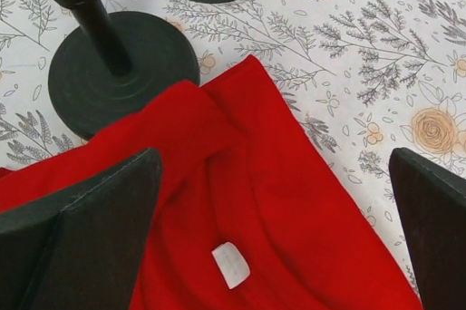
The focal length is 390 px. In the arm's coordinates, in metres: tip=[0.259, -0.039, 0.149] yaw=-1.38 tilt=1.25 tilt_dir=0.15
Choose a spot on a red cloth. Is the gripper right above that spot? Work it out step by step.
Red cloth: at (254, 194)
Going straight down, the gripper lands at: (256, 197)
Gap right in the image ≈ -0.001 m
Gap up in the image ≈ 0.001 m
Image right, in the arm's axes = (cos(yaw), sin(yaw)) = (cos(-1.38), sin(-1.38)) = (0.190, -0.982)
Image up, in the arm's axes = (-sin(yaw), cos(yaw)) = (0.982, 0.190)
Move = gap right × image right + gap up × image up = -0.001 × (0.190, -0.982) + 0.001 × (0.982, 0.190) = (0.001, 0.001) m
New position = tip + move = (0.259, -0.039) + (0.001, 0.001) = (0.260, -0.038) m
Length of the move = √(0.001² + 0.001²) = 0.001 m
Lined up (within 0.02 m)? 0.001 < 0.02, so yes
